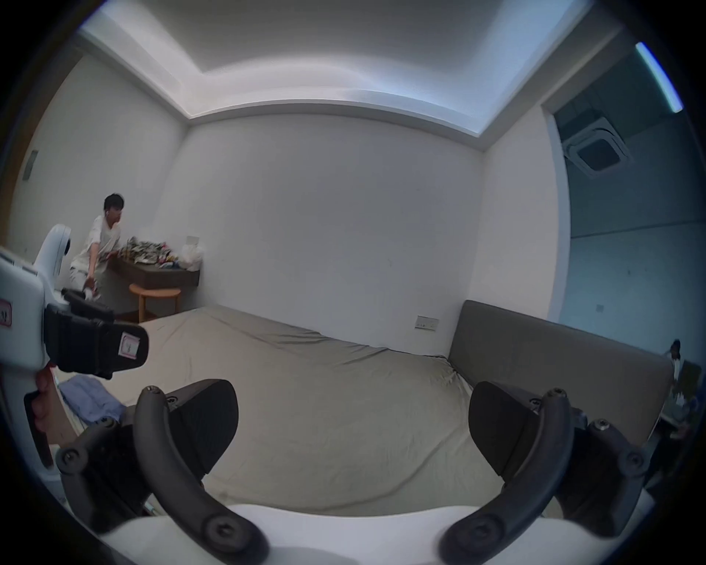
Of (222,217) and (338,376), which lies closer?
(338,376)

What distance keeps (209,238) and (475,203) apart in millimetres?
2329

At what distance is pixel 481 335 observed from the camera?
1.12 metres

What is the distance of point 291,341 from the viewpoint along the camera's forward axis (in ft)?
4.11

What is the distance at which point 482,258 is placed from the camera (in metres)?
1.38

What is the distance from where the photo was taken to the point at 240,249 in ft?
5.13

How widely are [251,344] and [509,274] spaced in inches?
61.91

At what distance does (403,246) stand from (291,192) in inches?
38.65

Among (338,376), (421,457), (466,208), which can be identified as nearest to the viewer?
(421,457)

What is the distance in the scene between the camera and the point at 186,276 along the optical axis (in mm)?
1425

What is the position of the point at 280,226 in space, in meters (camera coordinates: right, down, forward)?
(-0.572, -0.448, 1.538)

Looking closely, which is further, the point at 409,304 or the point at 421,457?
the point at 409,304

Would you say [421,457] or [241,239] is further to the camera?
[241,239]

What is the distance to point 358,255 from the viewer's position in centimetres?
151.8

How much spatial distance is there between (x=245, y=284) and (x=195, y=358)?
91.5 cm

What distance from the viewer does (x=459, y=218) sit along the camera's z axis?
147.0 centimetres

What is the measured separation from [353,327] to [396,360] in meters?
0.41

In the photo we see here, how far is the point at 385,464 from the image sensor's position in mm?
457

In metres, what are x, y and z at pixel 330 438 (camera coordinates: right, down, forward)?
(-0.073, 0.491, 0.543)

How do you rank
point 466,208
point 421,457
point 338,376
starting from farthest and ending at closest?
1. point 466,208
2. point 338,376
3. point 421,457

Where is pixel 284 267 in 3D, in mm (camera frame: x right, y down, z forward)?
(-527, -123, 1548)

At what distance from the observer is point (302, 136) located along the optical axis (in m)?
1.50

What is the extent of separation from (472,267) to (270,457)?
1695 mm
